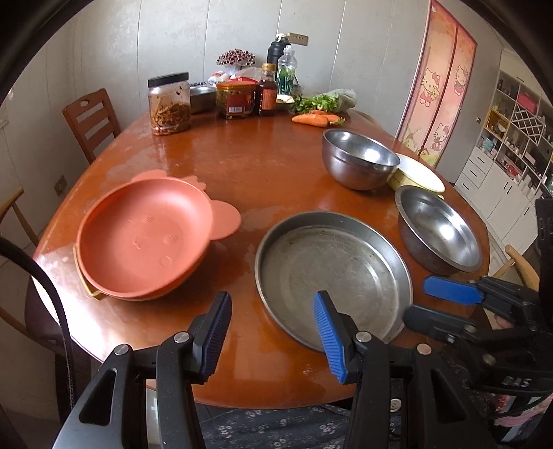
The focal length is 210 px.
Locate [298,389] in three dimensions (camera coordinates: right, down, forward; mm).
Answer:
(16, 100, 118)

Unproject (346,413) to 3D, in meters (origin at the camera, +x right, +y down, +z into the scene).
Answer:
(0.094, 0.227, 0.198)

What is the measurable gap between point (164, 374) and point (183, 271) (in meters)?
0.084

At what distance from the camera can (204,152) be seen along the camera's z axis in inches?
12.69

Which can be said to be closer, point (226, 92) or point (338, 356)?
point (338, 356)

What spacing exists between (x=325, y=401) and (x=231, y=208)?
170 mm

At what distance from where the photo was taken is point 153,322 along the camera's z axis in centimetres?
13.7

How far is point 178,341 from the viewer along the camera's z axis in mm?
72

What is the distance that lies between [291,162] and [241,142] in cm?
11.1

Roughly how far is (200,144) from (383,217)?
33.0 cm

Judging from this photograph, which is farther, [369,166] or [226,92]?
[226,92]

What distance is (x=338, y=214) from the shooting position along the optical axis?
0.205 metres

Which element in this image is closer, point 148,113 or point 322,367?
point 322,367

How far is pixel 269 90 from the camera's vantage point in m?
0.439

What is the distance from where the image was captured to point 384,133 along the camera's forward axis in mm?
583

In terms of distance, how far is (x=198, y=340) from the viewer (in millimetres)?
75

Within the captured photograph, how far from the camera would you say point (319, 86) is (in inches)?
42.52

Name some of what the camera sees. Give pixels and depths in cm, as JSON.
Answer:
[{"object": "deep steel bowl", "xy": [359, 159], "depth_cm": 22.4}, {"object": "flat steel plate", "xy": [334, 273], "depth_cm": 18.4}, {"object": "round wooden table", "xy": [256, 162], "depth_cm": 30.9}, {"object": "white-and-yellow bowl", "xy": [420, 176], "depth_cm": 31.1}, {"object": "shallow steel bowl", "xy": [437, 230], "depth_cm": 24.3}, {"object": "orange plastic plate", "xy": [142, 238], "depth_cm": 17.6}]
